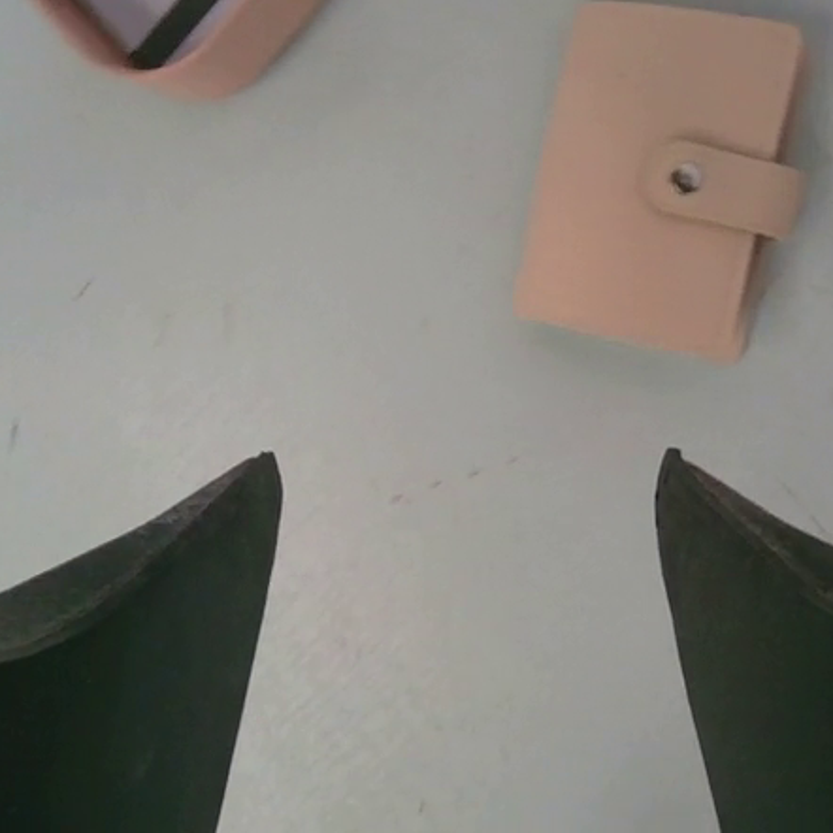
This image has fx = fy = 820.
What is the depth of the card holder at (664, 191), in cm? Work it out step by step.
Physical size ≈ 10.3 cm
Opposite edges: (638, 343), (705, 12)
Size in the image = sqrt((705 - 638)^2 + (343 - 12)^2) = 338 px
Depth = focal length * physical size / size in the image = 820 * 10.3 / 338 = 25.0 cm
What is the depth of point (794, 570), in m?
0.091
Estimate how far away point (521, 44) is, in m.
0.279
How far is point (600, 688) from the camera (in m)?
0.288
